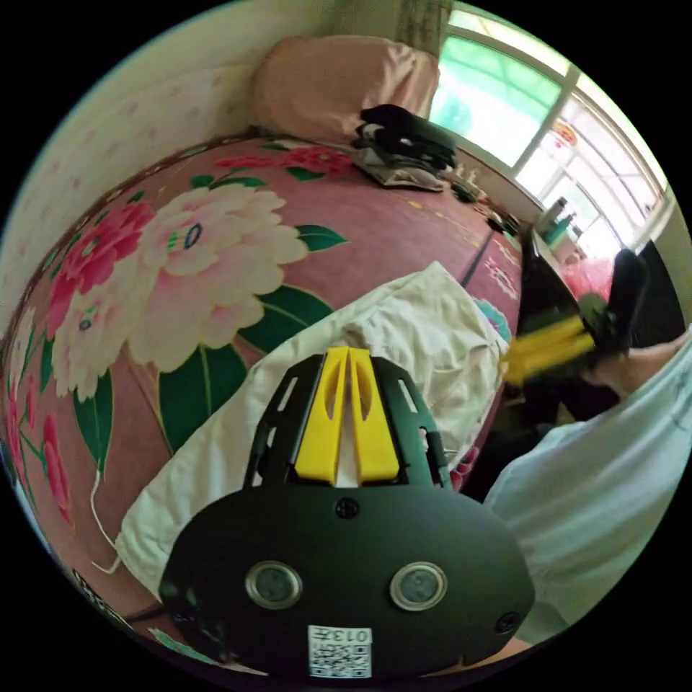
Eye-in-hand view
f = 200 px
What is the distance between the camera and pixel 241,191? I need it in mm.
439
How far back from the lens is pixel 395,248? I need it in mm.
425
Along the viewing direction, how far away is pixel 249,200? I need it in mm.
422
In three-dimensional space, how far apart are pixel 292,182 and pixel 331,218? I need it in mm.
264
How far is pixel 292,182 from where the picture was taken? I need it in mm.
501
What's the camera depth reading for pixel 331,218? I need it in mm.
433
How far would I have to move to get from pixel 233,482 to pixel 241,191 in a straight line? I need it in mm.
697
